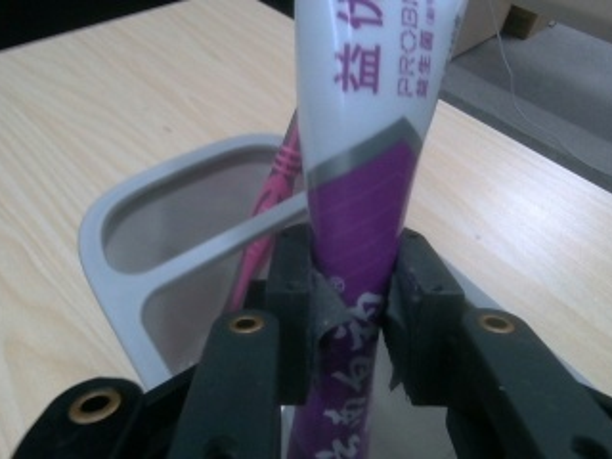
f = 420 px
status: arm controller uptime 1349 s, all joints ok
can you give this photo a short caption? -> a robot gripper holds a tube over a grey holder on a wooden table.
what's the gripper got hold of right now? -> it's gripping a purple and white tube that looks like toothpaste.
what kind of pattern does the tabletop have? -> light wood grain
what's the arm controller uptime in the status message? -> 1349 s
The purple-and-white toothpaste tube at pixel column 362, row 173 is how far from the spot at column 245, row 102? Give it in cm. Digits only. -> 29.0
